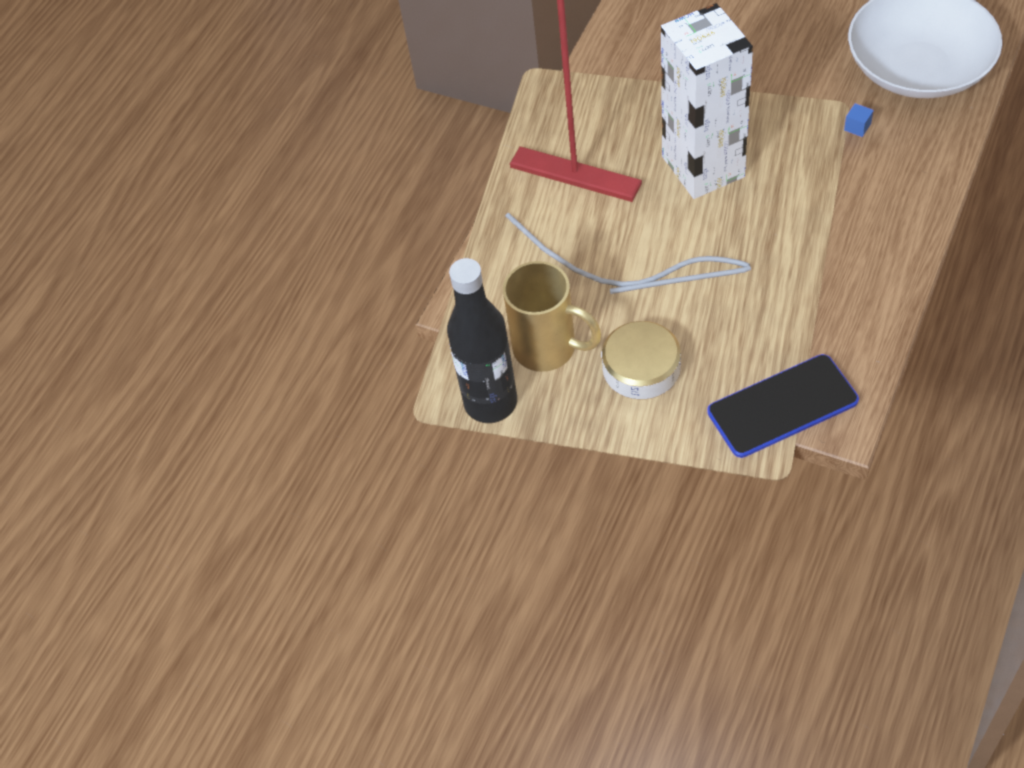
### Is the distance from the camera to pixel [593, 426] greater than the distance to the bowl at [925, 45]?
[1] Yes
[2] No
[2] No

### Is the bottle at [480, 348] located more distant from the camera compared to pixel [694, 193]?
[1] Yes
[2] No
[2] No

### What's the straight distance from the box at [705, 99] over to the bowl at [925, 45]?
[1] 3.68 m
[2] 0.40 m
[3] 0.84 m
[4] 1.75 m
[2] 0.40 m

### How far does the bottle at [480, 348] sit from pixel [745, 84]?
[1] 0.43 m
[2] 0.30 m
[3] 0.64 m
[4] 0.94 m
[1] 0.43 m

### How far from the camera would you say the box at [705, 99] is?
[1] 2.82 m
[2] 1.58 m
[2] 1.58 m

